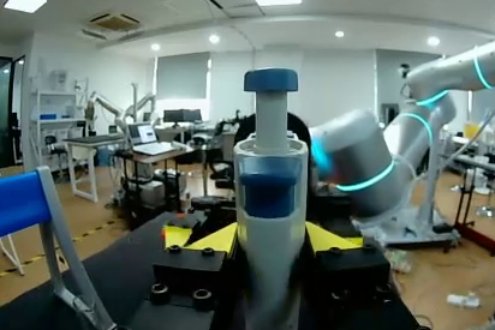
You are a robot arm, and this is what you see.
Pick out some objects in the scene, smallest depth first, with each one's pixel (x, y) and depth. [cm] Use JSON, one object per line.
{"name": "black table", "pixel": [126, 155], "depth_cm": 185.4}
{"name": "computer monitor", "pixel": [138, 133], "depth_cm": 216.6}
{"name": "laptop", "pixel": [142, 137], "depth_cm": 219.5}
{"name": "white table", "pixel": [75, 154], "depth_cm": 317.1}
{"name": "computer monitor", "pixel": [190, 115], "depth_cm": 571.0}
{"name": "computer monitor", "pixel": [176, 115], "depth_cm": 575.4}

